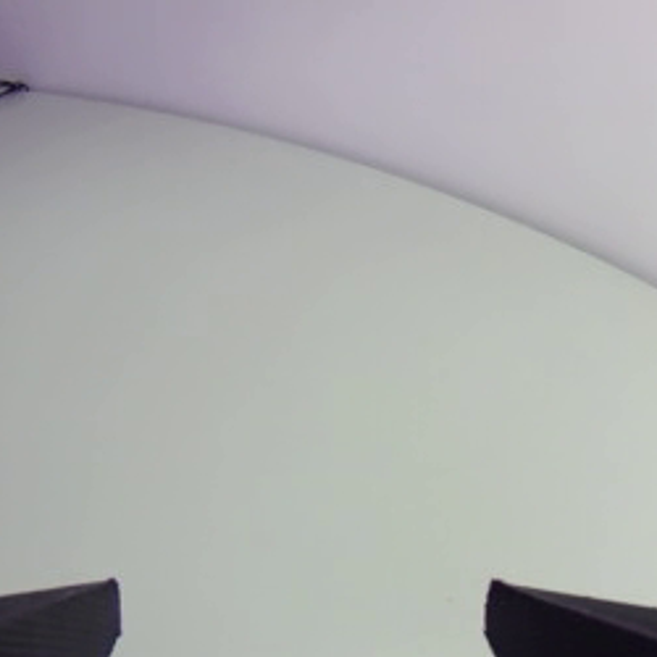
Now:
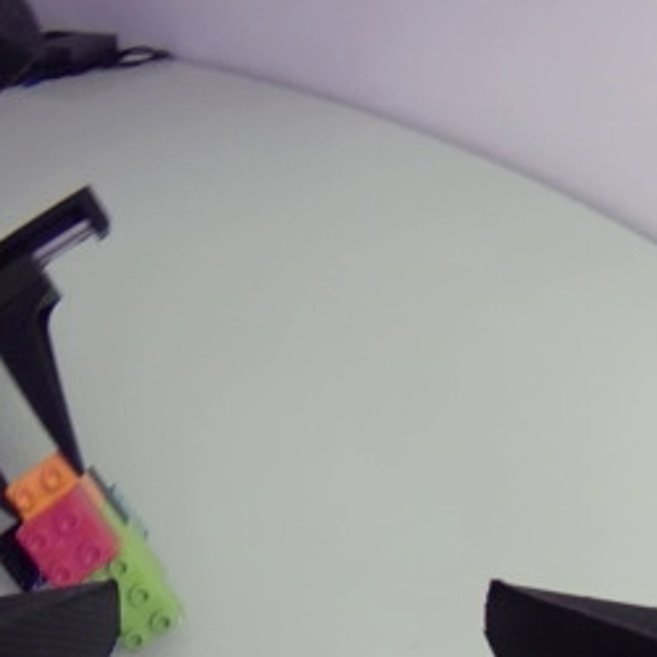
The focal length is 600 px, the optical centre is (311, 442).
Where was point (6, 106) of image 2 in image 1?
out of view
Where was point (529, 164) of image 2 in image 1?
[380, 157]
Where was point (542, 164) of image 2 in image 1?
[392, 156]
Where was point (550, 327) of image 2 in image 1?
[407, 308]
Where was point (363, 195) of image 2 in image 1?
[221, 205]
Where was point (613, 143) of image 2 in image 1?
[459, 128]
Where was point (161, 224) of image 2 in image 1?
[32, 255]
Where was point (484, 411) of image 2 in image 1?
[349, 392]
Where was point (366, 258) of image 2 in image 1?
[226, 265]
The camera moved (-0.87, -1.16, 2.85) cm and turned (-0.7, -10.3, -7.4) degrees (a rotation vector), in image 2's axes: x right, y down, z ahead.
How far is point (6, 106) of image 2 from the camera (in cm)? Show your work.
Match in image 1: out of view, so can't triangulate
Estimated depth: about 78.4 cm
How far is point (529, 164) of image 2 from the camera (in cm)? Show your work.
Match in image 1: (380, 157)
Lens distortion: too large to triangulate
Estimated depth: about 68.8 cm
